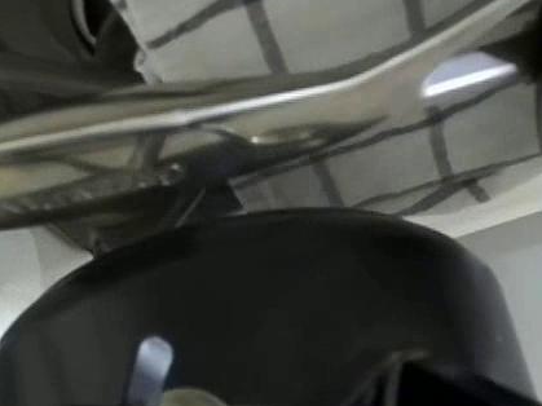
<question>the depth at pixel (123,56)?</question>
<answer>The camera is 28.5 cm from pixel (123,56).</answer>
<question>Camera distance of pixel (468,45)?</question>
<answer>I'd estimate 21.3 cm.</answer>
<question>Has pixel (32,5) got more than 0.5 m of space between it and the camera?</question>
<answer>no</answer>
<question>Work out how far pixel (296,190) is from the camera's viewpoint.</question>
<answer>Estimated at 32.8 cm.</answer>
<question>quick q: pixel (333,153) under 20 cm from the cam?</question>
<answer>no</answer>
